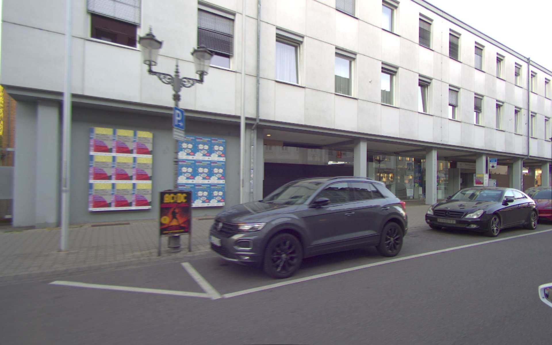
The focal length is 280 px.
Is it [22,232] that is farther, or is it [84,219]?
[84,219]

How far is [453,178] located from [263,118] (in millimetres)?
20058

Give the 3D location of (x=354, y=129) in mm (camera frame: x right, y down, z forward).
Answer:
(3737, -2099, 13802)

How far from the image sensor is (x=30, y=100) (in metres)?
8.17

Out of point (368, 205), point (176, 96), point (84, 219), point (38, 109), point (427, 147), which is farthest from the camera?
point (427, 147)

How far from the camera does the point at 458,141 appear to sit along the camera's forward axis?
18.7 meters

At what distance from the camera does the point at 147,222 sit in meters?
8.85

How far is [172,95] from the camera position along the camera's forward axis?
234 inches

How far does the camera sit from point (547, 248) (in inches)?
247

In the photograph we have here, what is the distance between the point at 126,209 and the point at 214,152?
355 centimetres

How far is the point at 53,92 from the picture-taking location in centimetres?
787

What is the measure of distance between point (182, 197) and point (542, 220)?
1350 centimetres

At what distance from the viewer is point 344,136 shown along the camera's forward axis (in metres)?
14.7

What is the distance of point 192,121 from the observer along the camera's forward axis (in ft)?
34.5

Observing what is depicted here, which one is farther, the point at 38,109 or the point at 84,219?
the point at 84,219

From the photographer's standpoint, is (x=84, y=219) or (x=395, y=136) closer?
(x=84, y=219)

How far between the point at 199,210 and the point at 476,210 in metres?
9.01

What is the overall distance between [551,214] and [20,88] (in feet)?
58.8

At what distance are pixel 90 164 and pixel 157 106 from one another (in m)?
2.65

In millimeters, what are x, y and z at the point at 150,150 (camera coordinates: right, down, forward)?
(-4393, -782, 9715)

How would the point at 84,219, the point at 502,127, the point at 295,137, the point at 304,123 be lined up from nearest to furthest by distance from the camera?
the point at 84,219
the point at 304,123
the point at 295,137
the point at 502,127

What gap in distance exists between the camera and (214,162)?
10.8 m

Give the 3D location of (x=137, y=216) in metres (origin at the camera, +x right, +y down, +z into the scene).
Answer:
(-4.78, 1.36, 9.63)
